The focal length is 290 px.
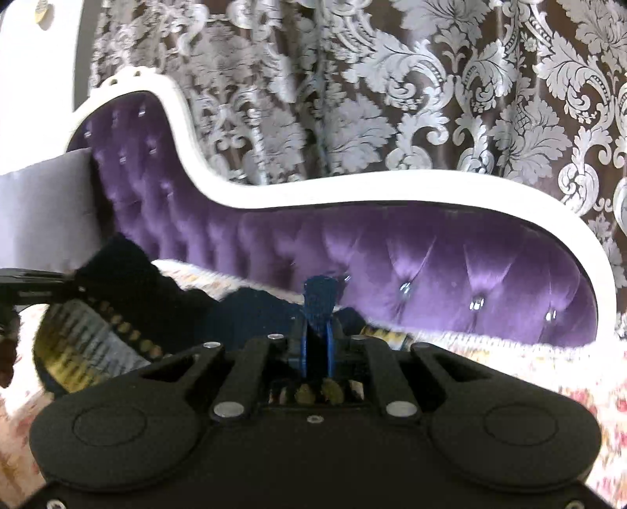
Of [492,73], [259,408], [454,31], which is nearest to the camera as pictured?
[259,408]

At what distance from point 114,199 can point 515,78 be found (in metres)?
0.85

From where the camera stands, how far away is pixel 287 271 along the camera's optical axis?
453mm

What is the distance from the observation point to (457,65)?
25.1 centimetres

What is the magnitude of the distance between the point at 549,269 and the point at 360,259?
0.801ft

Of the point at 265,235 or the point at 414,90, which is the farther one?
the point at 265,235

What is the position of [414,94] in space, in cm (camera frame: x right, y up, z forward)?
(11.6, 19.5, 29.3)

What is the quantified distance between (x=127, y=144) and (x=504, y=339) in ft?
2.75

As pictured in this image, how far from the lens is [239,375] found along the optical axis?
0.07 meters

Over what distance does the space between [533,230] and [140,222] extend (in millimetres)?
764

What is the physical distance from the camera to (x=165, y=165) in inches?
22.82

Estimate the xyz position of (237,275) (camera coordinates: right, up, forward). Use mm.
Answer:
(-146, -29, 524)

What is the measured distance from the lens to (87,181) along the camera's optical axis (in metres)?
0.54

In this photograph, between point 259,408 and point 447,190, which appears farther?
point 447,190

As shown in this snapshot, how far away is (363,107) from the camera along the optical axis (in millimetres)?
339

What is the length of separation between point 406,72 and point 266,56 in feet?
0.74

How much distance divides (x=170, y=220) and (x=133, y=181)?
159 millimetres

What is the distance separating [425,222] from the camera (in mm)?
331

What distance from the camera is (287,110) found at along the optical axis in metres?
0.41

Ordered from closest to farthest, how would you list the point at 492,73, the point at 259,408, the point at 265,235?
the point at 259,408 < the point at 492,73 < the point at 265,235

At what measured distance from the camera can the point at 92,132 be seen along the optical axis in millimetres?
564

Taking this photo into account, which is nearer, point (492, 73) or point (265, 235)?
point (492, 73)

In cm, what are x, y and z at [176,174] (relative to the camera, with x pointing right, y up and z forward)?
(-31.3, 18.9, 58.1)
